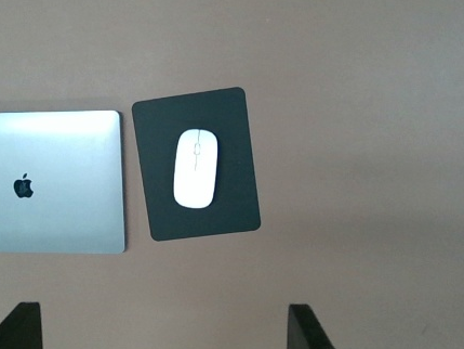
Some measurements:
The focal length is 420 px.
How should I move — left/right, up/down — so the gripper aims at the white mouse, in centimetres? right: 2.1 cm and up: 5.5 cm
How far forward is the white mouse, measured from the fingertips along where the gripper points, in centimetres? ~42.9 cm
